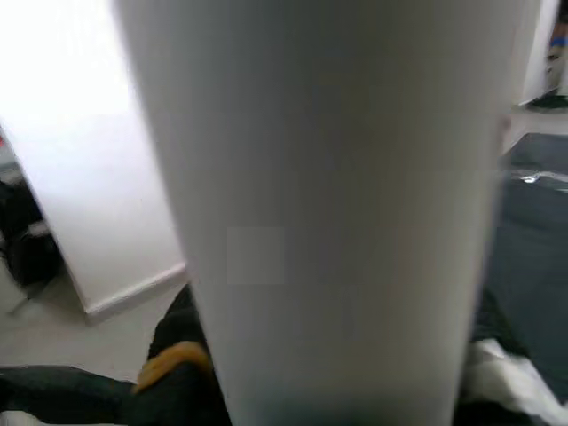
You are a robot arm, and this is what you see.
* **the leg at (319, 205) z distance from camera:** 4.4 cm
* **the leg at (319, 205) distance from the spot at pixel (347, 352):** 2.6 cm
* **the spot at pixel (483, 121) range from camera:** 4.5 cm
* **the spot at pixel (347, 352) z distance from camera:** 5.6 cm
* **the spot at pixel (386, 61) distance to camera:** 3.8 cm
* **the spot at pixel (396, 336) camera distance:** 5.5 cm
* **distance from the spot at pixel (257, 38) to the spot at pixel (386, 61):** 1.4 cm
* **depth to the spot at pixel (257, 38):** 3.7 cm
